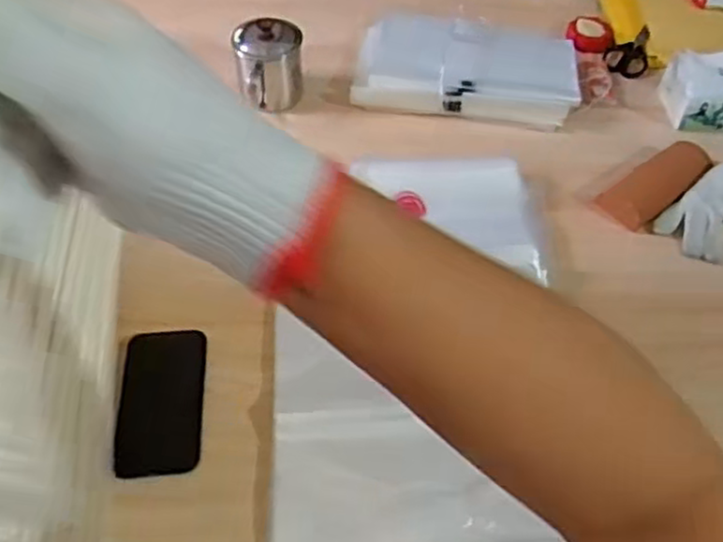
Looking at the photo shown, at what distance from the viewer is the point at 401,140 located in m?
0.957

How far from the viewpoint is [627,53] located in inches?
41.07

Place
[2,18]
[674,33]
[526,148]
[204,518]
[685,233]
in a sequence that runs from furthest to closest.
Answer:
[674,33] > [526,148] > [685,233] > [204,518] > [2,18]

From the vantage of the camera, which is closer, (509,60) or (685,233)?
(685,233)

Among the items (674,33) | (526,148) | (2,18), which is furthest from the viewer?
(674,33)

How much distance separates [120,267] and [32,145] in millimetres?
542

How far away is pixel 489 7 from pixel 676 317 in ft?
1.962

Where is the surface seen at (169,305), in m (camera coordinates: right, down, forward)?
(-0.199, 0.036, 0.754)

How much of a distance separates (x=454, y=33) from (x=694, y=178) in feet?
1.213

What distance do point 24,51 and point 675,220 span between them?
0.781 meters

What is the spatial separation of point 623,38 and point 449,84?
0.311 meters

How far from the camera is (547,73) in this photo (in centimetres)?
94.1

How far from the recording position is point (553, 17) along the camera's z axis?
1092 mm

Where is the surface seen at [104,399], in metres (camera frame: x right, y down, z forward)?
(-0.226, 0.113, 0.645)

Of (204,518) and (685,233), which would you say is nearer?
(204,518)

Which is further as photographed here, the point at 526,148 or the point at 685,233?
the point at 526,148

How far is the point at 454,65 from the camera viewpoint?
0.951m

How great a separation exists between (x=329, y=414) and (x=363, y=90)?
1.462 feet

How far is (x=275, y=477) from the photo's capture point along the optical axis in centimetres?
65.2

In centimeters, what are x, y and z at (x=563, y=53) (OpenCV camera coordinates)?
(27.6, -29.7, 95.5)

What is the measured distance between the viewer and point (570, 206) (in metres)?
0.870

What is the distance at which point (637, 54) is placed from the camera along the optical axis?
3.405ft

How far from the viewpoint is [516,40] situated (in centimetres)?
95.2
